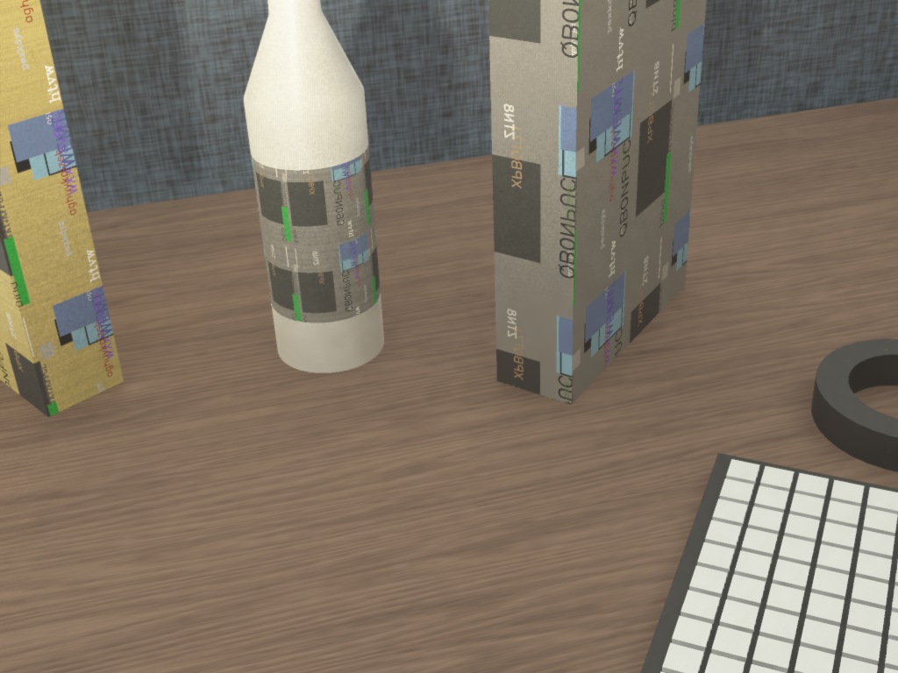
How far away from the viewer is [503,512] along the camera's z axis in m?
0.66

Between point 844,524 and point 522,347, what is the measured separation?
23.1 centimetres

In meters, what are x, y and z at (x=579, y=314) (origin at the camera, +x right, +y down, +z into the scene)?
(0.081, -0.014, 0.725)

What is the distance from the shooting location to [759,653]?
543mm

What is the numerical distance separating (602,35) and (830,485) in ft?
0.93

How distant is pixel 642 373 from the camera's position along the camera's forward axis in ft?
2.56

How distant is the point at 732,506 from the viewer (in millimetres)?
635

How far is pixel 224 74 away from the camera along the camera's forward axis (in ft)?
3.49

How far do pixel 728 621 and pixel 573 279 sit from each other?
23.2 cm

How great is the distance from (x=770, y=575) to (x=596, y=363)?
0.22 metres

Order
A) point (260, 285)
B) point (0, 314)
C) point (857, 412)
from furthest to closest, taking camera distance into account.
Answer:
point (260, 285) → point (0, 314) → point (857, 412)

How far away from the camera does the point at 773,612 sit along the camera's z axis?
566 mm

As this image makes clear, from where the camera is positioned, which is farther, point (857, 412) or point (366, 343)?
point (366, 343)

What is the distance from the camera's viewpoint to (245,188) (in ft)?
3.69

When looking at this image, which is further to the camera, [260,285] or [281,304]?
[260,285]

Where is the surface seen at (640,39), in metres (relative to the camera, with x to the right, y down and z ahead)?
(0.115, -0.178, 0.697)

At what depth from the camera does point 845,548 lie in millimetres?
605

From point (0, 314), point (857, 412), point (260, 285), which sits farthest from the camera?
point (260, 285)

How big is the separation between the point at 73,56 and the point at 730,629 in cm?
76.3

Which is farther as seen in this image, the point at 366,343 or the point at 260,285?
the point at 260,285

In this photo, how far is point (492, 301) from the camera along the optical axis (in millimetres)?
875

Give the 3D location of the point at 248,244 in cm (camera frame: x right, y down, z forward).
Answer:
(-16.8, -7.7, 97.3)

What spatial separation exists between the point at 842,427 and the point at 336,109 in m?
0.36
